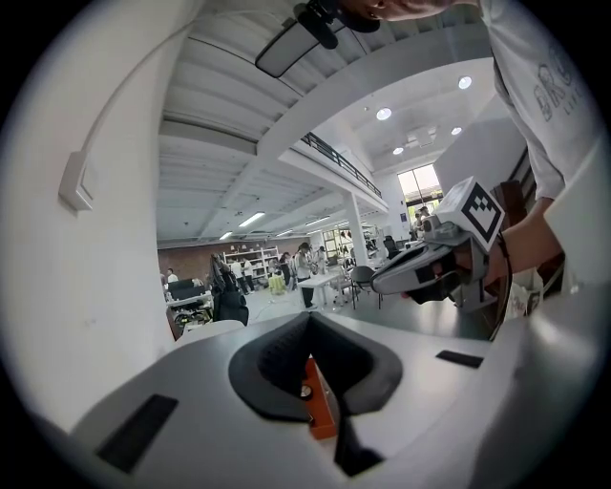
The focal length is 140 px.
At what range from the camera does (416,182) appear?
547.9 cm

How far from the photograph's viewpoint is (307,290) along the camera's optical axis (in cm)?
310.4

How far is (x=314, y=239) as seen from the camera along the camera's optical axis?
16.608 ft

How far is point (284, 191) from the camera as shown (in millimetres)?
3142

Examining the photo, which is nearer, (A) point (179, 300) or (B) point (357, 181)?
(A) point (179, 300)

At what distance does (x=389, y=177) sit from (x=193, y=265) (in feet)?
30.161

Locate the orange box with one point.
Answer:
[320, 407]

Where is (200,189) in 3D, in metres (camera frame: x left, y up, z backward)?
(1.888, 1.003, -2.173)

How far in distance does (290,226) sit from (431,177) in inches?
260.84

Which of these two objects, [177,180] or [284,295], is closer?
[177,180]

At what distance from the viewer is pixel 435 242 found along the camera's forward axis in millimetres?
161

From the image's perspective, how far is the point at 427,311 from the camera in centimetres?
170.9

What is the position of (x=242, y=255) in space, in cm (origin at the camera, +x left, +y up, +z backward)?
(219.0, -35.8, -478.3)

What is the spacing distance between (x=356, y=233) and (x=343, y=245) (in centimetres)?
85.5

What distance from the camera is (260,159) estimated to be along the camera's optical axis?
5.189ft

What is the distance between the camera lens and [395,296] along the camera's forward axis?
2.597 metres

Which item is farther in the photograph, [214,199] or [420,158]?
[420,158]

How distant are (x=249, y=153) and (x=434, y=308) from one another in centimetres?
337.7
